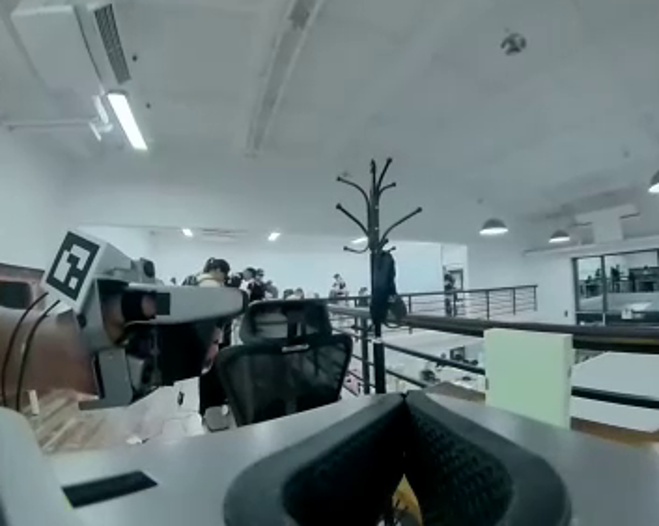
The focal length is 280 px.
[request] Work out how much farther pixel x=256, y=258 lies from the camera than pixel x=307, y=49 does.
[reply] Around 2.92 m deeper.
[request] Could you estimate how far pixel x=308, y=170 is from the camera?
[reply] The depth is 4.85 m.
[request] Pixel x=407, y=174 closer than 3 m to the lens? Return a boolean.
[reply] False
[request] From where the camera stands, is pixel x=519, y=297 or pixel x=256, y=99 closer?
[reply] pixel x=256, y=99
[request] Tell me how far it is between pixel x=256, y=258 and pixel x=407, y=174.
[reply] roughly 3.27 m
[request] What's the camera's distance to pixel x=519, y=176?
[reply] 4.70 m, roughly.
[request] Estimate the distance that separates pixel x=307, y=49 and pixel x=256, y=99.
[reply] The distance is about 0.88 m.
